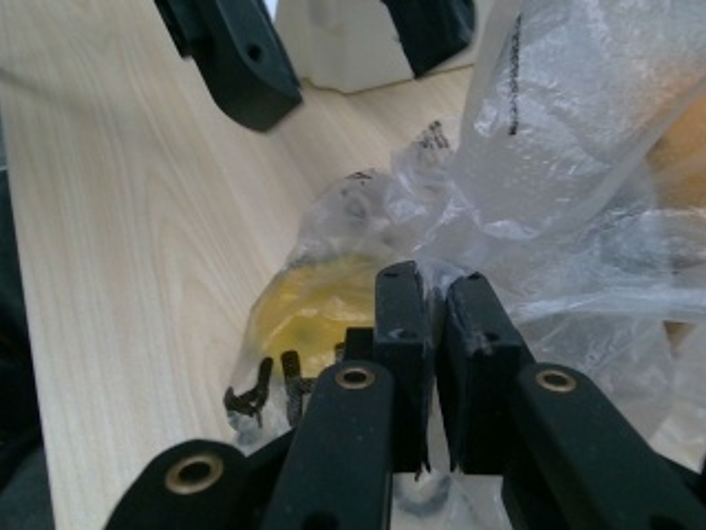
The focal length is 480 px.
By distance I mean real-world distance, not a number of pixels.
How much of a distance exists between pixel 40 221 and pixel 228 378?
142 millimetres

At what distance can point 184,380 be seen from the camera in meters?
0.205

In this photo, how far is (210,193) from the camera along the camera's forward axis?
0.897ft

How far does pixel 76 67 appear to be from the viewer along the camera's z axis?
35.1cm

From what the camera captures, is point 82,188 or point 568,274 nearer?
point 568,274

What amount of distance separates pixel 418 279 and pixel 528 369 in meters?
0.041

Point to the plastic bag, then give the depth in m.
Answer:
(530,221), 0.144 m

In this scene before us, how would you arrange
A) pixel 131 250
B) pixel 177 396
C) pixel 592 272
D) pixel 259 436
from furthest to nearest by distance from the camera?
pixel 131 250, pixel 177 396, pixel 259 436, pixel 592 272

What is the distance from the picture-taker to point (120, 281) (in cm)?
23.6

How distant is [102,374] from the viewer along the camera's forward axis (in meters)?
0.207

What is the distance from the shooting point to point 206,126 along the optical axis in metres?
0.311

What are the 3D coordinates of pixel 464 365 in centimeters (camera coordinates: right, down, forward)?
(1.8, 1.6, 7.7)

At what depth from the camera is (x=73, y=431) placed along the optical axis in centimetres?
19.2

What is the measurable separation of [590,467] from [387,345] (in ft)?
0.113

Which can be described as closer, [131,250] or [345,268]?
[345,268]

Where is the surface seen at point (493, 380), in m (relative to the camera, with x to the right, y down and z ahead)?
(0.022, 0.018, 0.075)

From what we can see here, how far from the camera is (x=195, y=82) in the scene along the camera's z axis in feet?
1.118

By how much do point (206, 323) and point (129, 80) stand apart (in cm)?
21.6
